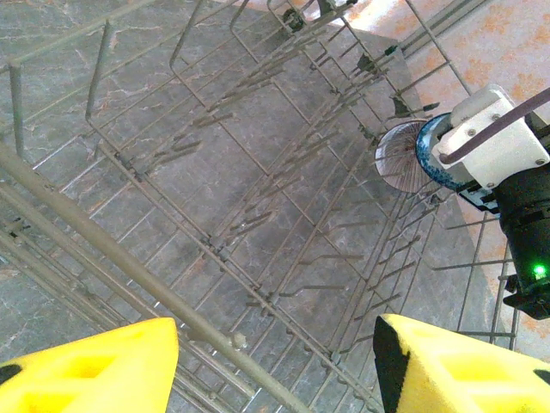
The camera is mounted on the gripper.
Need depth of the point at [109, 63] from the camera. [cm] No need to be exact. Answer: Close to 36 centimetres.
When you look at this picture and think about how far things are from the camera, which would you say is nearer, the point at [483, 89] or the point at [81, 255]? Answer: The point at [81, 255].
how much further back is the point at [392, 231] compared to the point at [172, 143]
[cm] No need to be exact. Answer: Something like 17 centimetres.
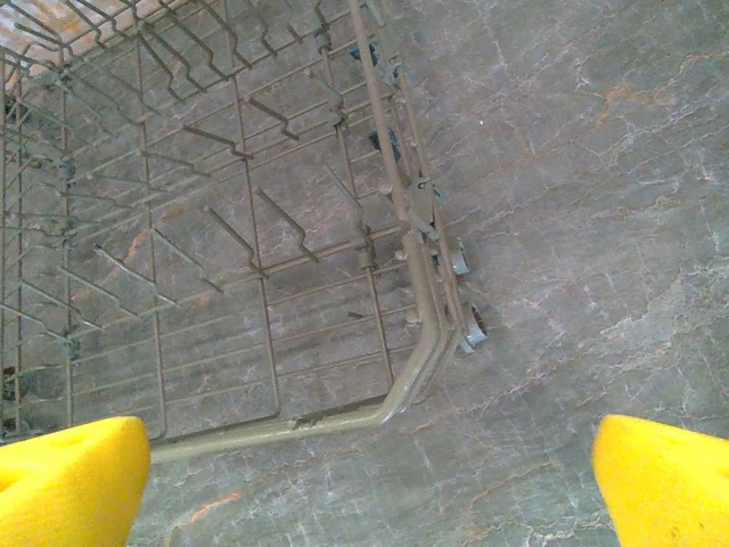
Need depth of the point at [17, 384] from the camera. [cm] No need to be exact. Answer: Close to 47 centimetres.
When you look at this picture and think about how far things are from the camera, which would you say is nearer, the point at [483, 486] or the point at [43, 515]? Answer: The point at [43, 515].
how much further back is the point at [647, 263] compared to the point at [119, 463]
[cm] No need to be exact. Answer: Something like 19 centimetres.
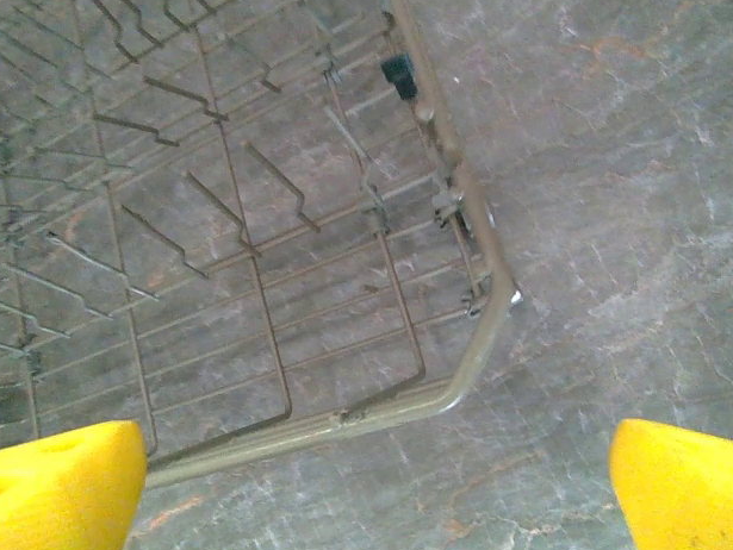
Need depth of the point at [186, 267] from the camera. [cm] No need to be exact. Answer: Close to 37 centimetres.
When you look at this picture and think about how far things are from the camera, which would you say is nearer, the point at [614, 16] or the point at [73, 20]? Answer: The point at [614, 16].
